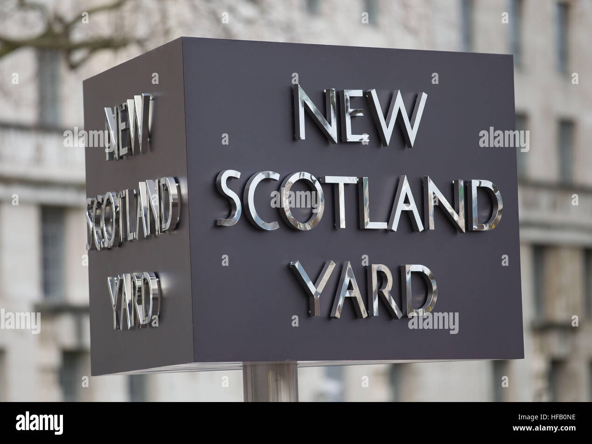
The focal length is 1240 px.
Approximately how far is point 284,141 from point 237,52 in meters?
0.62

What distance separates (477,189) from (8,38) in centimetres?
1526

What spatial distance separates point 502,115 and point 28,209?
78.8ft

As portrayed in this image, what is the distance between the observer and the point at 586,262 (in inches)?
1633

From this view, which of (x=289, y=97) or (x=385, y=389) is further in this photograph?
(x=385, y=389)

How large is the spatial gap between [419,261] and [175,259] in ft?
5.28

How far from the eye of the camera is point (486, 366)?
38.3m

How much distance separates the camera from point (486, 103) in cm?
831

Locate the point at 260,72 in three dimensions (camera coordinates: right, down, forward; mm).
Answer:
(-220, -929, 7684)

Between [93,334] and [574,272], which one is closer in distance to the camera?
[93,334]

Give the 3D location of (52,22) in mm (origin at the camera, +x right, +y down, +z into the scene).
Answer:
(-4530, -3711, 22968)

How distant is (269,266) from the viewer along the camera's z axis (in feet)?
24.8

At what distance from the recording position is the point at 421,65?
8.18 meters

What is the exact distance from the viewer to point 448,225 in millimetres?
8125

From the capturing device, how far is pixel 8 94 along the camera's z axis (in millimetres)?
28124

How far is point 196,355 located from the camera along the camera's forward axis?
284 inches

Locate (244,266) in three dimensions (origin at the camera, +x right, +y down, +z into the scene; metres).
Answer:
(-0.31, 0.27, 7.47)

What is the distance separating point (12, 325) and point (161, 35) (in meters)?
9.03

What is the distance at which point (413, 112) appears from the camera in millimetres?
8086

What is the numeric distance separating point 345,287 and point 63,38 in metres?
16.8
